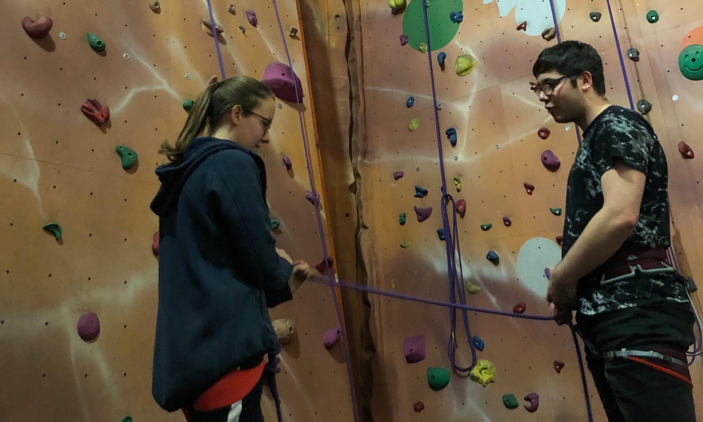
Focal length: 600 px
Query: Depth reading at the navy blue hooded jacket?
Result: Approximately 165 cm
Query: What's the range from the camera to the black t-shirt?
Result: Approximately 175 cm
Query: I'm wondering how far the black t-shirt at (653, 207) is from the navy blue hooded jacket at (212, 268).
Result: Approximately 128 cm
Query: What is the depth value of point (92, 99)?
Result: Approximately 252 cm
